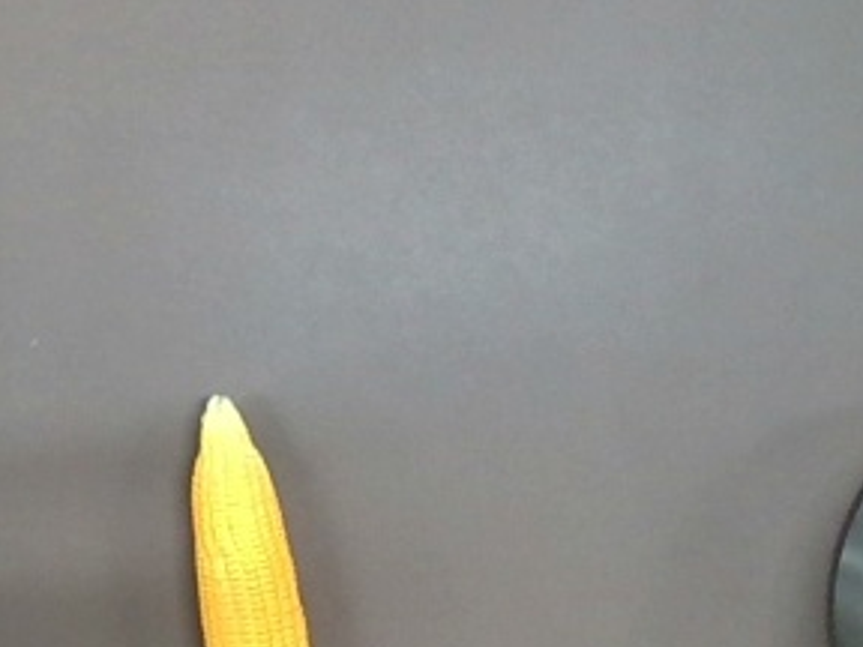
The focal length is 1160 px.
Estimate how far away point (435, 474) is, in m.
0.59
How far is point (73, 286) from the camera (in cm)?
58.4
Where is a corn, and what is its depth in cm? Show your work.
Location: (253, 624)
Endpoints: (201, 615), (298, 597)
Size in the image = √((298 - 201)² + (615 - 597)²) = 99 px
Real size ≈ 4.8 cm
Depth = focal length · real size / size in the image = 1160 · 4.8 / 99 = 56.2 cm
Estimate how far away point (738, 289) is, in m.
0.58
